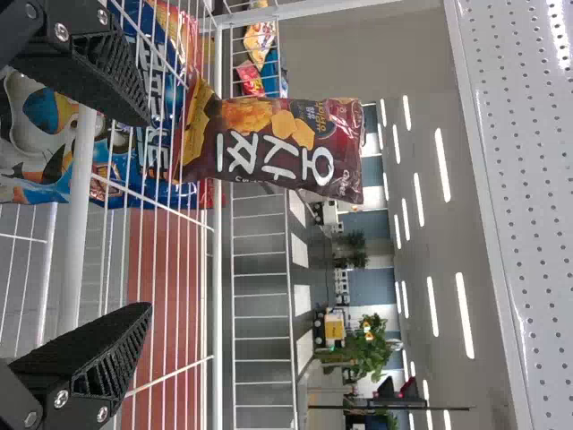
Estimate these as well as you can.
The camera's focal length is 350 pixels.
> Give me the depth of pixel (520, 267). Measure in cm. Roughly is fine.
Around 39 centimeters.
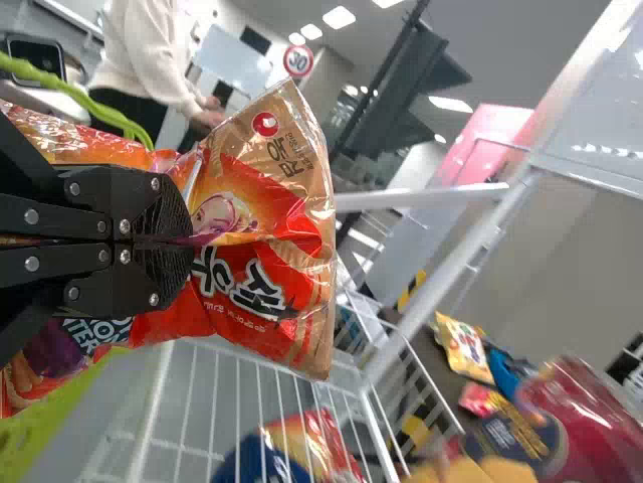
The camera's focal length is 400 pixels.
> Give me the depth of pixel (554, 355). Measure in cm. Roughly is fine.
Around 181 centimeters.
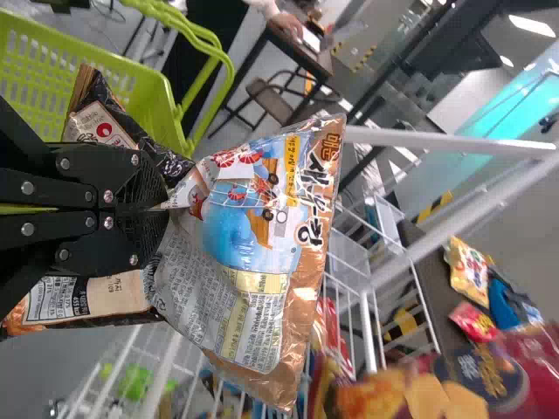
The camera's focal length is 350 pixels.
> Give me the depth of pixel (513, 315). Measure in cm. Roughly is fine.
Around 128 centimeters.
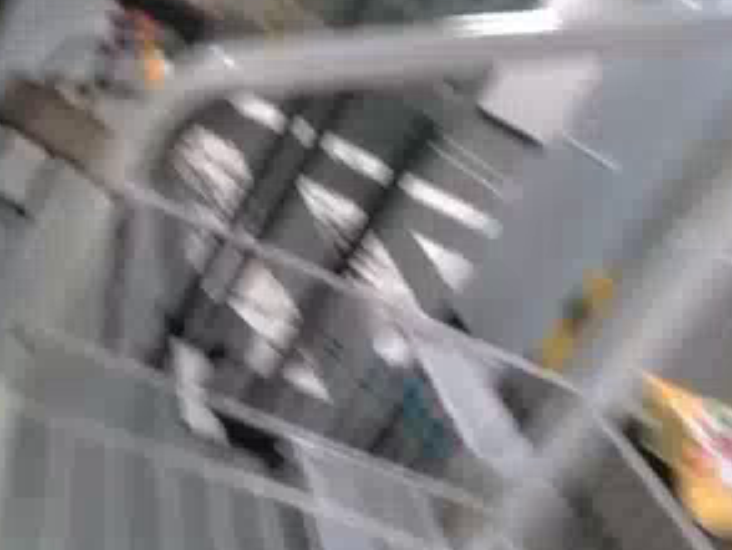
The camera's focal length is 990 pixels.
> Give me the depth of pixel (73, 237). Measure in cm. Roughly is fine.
Around 38 centimeters.
